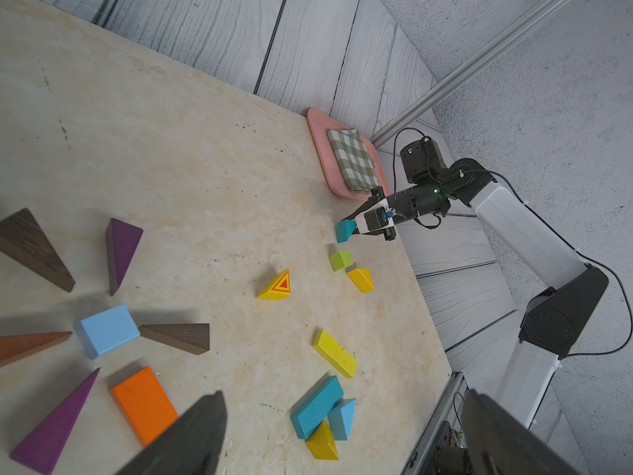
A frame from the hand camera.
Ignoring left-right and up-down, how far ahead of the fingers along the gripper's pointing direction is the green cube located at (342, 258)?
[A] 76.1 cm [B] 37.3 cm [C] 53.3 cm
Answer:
B
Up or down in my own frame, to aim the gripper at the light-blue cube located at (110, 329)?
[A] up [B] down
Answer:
B
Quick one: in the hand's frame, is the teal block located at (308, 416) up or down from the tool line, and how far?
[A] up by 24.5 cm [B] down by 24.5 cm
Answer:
B
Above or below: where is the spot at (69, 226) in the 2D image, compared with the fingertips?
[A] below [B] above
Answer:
B
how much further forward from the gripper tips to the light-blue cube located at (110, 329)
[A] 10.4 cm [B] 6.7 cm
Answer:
A
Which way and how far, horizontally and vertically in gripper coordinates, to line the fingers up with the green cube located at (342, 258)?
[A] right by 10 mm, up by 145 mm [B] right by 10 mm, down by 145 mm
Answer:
B
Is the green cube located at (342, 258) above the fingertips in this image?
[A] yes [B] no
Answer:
A
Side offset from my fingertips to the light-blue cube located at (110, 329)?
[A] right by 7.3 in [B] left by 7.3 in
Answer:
B
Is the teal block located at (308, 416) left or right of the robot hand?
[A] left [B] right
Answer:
A
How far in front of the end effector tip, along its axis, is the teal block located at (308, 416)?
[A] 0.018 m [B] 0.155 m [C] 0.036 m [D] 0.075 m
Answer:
B
